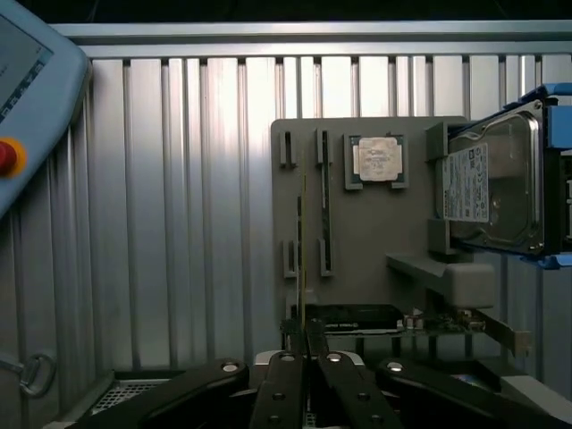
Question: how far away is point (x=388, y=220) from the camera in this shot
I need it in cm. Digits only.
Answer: 36.3

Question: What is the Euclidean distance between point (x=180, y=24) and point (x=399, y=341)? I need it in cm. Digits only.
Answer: 40.8

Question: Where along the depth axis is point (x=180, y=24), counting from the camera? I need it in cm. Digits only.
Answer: 36.3

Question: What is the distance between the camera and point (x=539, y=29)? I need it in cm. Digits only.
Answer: 37.0

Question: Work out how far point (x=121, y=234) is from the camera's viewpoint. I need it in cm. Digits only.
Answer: 36.5

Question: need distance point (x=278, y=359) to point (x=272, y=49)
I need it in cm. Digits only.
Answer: 34.0

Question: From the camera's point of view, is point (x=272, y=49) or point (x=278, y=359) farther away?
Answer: point (x=272, y=49)

